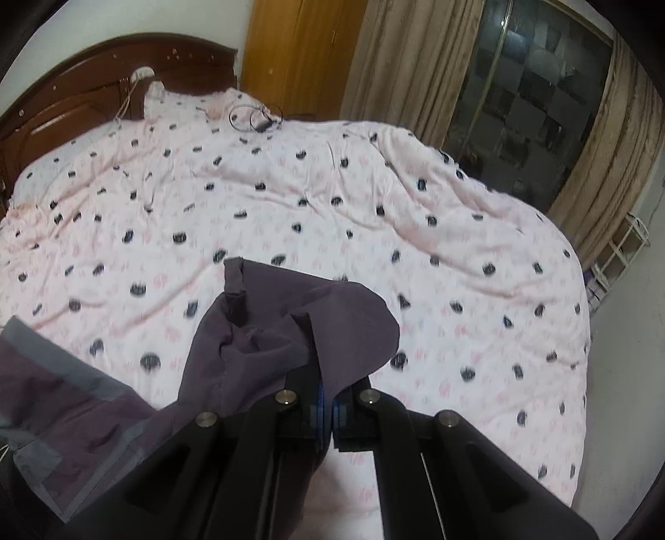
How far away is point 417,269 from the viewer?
0.516 metres

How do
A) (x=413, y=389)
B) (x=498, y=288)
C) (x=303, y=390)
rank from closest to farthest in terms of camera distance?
(x=303, y=390), (x=413, y=389), (x=498, y=288)

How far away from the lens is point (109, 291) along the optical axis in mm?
340

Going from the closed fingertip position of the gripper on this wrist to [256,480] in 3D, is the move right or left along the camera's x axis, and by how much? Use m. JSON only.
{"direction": "left", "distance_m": 0.017}

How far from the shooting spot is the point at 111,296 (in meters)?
0.335

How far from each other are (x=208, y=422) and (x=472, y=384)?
42.8 centimetres

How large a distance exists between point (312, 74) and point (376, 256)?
1.451m

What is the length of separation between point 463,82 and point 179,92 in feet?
5.715

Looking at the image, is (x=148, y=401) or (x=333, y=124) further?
(x=333, y=124)

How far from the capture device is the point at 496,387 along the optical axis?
13.82 inches

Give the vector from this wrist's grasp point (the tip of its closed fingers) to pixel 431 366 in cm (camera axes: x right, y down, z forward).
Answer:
(17.0, 10.6, 23.8)

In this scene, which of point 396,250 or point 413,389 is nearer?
point 413,389

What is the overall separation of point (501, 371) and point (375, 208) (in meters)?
0.470

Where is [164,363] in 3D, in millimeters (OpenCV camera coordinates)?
(-230, 121, 299)

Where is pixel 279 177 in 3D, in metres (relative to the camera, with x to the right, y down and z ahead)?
(-0.120, -0.268, 0.634)

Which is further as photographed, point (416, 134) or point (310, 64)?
point (416, 134)

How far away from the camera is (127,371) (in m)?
0.267

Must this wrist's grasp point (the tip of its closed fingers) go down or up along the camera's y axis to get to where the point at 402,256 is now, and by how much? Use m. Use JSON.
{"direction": "up", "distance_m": 0.083}

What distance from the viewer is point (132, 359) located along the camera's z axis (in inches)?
11.11

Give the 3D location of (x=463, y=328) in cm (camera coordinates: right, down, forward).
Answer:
(26.0, 9.4, 42.3)

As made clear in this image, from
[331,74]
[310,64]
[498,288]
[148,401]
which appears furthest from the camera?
[331,74]

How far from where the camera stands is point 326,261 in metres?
0.495

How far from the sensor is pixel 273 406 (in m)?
0.075

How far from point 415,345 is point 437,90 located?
167.0 cm

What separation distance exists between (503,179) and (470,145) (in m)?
0.343

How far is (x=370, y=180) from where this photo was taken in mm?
612

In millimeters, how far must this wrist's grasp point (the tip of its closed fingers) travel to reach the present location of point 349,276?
349
